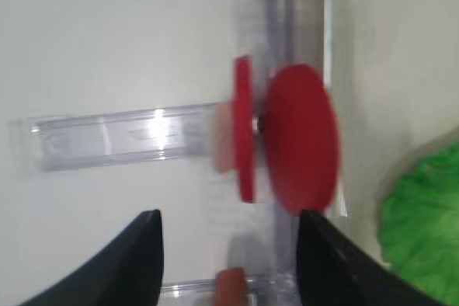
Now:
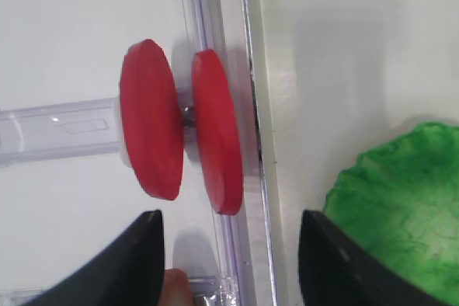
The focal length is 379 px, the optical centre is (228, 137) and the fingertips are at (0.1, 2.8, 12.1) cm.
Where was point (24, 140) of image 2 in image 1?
[111, 143]
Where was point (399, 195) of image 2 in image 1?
[451, 197]
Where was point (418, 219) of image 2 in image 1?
out of view
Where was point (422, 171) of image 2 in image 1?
out of view
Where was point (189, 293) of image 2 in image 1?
[243, 289]
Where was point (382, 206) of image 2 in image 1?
[435, 207]
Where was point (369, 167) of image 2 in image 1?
[428, 172]
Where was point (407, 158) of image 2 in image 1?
out of view
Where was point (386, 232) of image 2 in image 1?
[434, 230]
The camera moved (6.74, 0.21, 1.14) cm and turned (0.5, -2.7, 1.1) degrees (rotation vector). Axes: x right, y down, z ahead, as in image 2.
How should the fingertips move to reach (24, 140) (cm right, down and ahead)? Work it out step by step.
Same point in image 1: (111, 143)
Lens distortion: small
Without the rotation = (111, 143) rotated by (-0.5, 2.7, -1.1) degrees = (130, 148)
Disparity in x = 130 - 24 = 106 px
Pixels from centre = 130 - 228 = -98 px
Depth = (focal length · move right - pixels from centre · move ahead) / disparity = (379 · 6.74 - (-98) · 1.14) / 106 = (2554.46 - (-111.72)) / 106 = 2666.18 / 106 = 25.2 cm
Right of the camera = (x - centre x) · depth / focal length = (24 - 228) · 25.2 / 379 = -13.6 cm
Down from the camera = (y - centre y) · depth / focal length = (140 - 137) · 25.2 / 379 = 0.2 cm
Offset = (right, down, depth) - fingertips = (-13.6, 0.2, 25.2) - (0.1, 2.8, 12.1) = (-13.7, -2.6, 13.1) cm
Between the fingers? no
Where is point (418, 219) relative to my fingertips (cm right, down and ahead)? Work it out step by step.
Same point in image 1: out of view, so can't triangulate
Depth by eye ≈ 22.2 cm
Right of the camera ≈ 11.0 cm
Down from the camera ≈ 4.7 cm
Offset = (right, down, depth) - fingertips = (11.0, 4.7, 22.2) - (0.1, 2.8, 12.1) = (10.9, 1.9, 10.1) cm
Between the fingers? no
